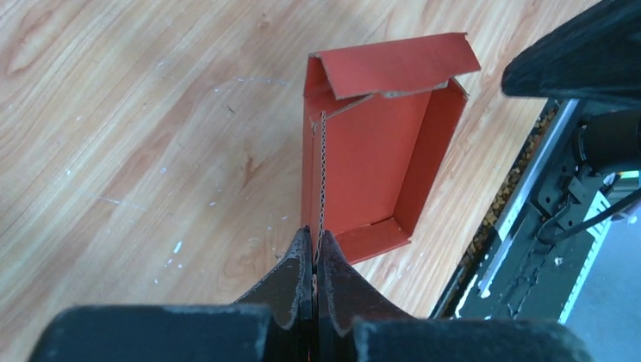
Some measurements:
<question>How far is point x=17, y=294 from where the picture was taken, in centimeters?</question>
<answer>About 22.2cm.</answer>
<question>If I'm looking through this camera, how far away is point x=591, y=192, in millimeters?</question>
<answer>About 402mm.</answer>
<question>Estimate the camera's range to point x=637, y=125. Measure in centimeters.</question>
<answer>About 34.4cm.</answer>
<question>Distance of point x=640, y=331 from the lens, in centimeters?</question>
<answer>About 42.7cm.</answer>
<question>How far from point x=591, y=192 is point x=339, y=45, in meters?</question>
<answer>About 0.318m.</answer>
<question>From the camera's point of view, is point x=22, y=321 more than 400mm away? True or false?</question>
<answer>False.</answer>
